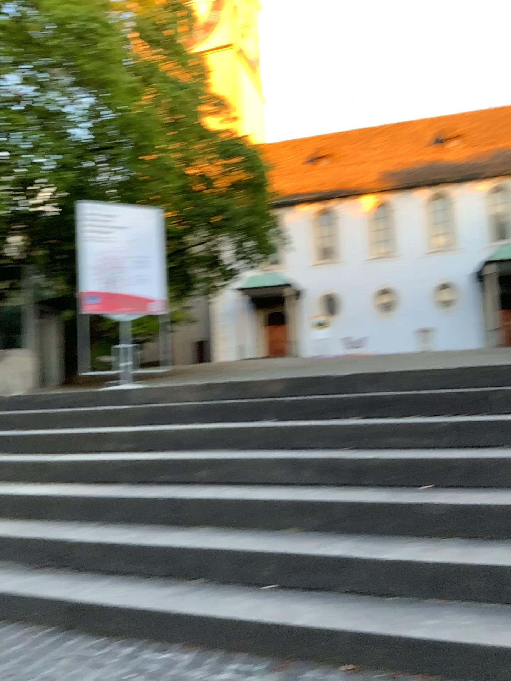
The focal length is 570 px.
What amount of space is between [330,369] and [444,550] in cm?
210

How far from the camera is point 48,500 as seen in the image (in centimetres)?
336

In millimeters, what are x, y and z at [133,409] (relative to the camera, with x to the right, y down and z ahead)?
(-942, 595, 4430)

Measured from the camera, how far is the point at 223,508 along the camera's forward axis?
115 inches

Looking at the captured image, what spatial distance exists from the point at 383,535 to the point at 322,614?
0.55 meters

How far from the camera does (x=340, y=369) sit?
4203 millimetres

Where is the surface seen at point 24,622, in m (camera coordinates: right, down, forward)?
(-1.00, 1.25, 2.47)

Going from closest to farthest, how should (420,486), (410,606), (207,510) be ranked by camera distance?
(410,606) < (420,486) < (207,510)

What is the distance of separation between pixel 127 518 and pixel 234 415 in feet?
3.49

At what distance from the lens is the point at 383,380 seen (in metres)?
3.85

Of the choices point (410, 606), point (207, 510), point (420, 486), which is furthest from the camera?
point (207, 510)

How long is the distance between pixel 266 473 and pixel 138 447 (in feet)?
3.47

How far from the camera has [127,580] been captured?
2566 millimetres

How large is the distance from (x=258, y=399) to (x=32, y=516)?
1.59 m

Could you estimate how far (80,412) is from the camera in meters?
4.57

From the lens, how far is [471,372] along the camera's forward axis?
12.5 feet

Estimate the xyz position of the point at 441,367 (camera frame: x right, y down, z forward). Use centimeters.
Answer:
(129, 23, 394)

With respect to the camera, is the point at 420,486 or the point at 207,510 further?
the point at 207,510

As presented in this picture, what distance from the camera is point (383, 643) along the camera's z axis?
1942mm

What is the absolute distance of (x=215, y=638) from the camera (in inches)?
85.5

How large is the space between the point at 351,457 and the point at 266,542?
72 cm
